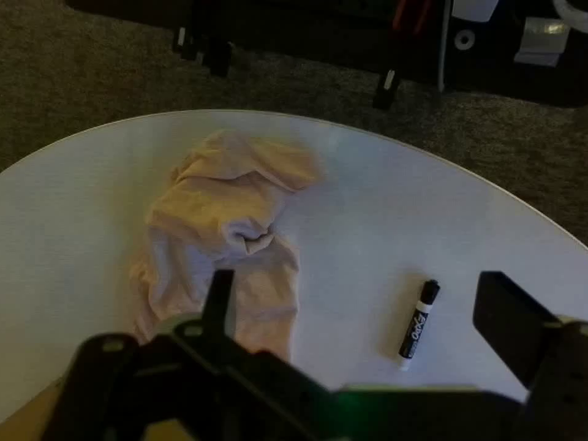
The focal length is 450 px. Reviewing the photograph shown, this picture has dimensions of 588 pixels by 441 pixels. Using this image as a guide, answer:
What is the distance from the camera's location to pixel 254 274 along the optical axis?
586 mm

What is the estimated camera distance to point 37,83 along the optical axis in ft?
4.615

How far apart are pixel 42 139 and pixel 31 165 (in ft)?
3.104

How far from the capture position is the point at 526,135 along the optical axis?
1148 millimetres

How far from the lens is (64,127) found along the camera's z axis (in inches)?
55.86

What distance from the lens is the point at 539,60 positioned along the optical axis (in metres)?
0.448

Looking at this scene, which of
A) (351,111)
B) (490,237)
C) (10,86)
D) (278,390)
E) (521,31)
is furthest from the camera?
(10,86)

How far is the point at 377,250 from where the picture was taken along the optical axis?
0.552 meters

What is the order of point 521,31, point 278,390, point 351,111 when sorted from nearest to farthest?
point 278,390 → point 521,31 → point 351,111

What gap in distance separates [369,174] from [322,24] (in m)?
0.175

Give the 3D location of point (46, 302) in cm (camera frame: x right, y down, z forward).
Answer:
(-38.6, 12.9, 68.3)

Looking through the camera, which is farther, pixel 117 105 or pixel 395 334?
pixel 117 105

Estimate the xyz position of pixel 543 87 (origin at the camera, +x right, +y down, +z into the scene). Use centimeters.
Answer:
(24.6, -13.1, 45.8)

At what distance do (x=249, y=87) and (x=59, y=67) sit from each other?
0.627 meters

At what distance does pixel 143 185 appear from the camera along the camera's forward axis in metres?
0.602

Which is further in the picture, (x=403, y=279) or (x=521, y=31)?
(x=403, y=279)

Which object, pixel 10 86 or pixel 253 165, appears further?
pixel 10 86

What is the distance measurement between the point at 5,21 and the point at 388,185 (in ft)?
4.789

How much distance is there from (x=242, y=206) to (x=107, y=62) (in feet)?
3.517

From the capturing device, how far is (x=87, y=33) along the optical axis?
1337 mm

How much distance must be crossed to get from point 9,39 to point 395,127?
1238 mm

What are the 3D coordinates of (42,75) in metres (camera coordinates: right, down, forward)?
(-0.800, -0.463, 1.396)

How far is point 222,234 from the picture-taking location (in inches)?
20.24
